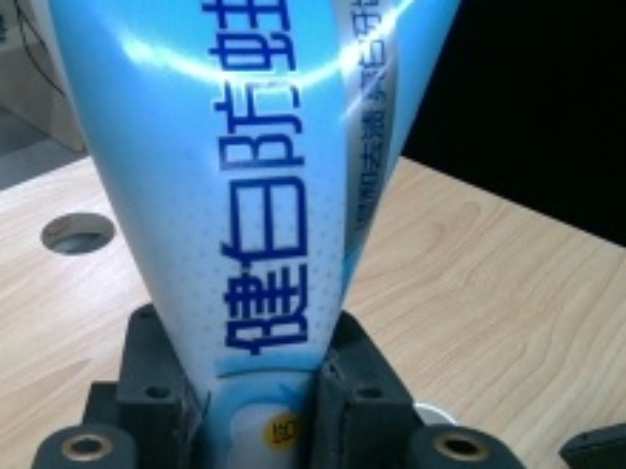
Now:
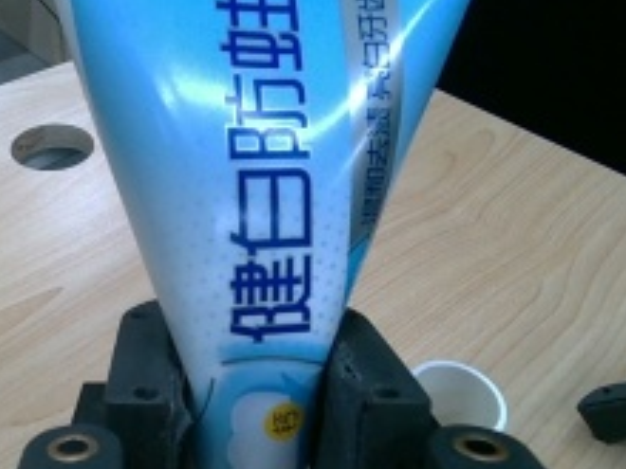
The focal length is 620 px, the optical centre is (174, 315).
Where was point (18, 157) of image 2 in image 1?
[47, 243]
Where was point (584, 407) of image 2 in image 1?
[565, 453]
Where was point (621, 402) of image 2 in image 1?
[597, 447]
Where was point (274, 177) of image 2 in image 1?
moved
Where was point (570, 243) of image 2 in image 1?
[553, 303]
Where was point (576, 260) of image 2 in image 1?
[559, 318]
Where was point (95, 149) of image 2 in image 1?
[116, 233]
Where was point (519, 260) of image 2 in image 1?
[505, 320]
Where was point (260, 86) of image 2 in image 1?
moved
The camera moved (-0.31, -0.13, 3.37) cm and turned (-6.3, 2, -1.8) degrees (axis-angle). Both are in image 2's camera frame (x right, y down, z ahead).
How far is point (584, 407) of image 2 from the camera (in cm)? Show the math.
Same point in image 1: (565, 453)
Lens distortion: small
Without the rotation = (565, 453) rotated by (6.3, -2, 1.8) degrees = (525, 392)
Parallax in x = 525 - 584 = -59 px
Pixels from centre = 525 - 174 = 351 px
Depth = (focal length * move right - pixels from centre * move ahead) / parallax = (620 * (-0.31) - 351 * 3.37) / (-59) = (-192.2 - 1182.87) / (-59) = -1375.07 / (-59) = 23.3 cm
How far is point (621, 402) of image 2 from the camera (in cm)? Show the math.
Same point in image 1: (597, 447)
Lens distortion: small
Without the rotation = (597, 447) rotated by (6.3, -2, 1.8) degrees = (556, 387)
Parallax in x = 556 - 621 = -65 px
Pixels from centre = 556 - 174 = 382 px
Depth = (focal length * move right - pixels from centre * move ahead) / parallax = (620 * (-0.31) - 382 * 3.37) / (-65) = (-192.2 - 1287.34) / (-65) = -1479.54 / (-65) = 22.8 cm
